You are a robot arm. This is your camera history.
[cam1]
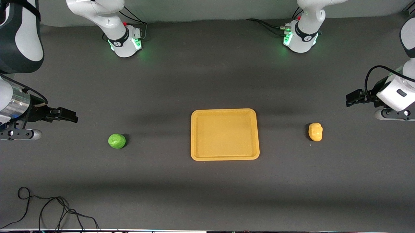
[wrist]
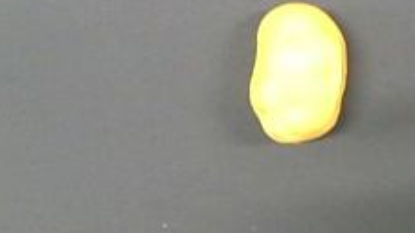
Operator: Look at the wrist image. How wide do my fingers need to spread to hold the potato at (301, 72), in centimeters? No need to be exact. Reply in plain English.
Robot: For the potato at (301, 72), the width is 6 centimetres.
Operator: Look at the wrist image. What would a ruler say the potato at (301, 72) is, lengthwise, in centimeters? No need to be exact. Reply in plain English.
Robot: Measured end to end, the potato at (301, 72) is approximately 9 centimetres.
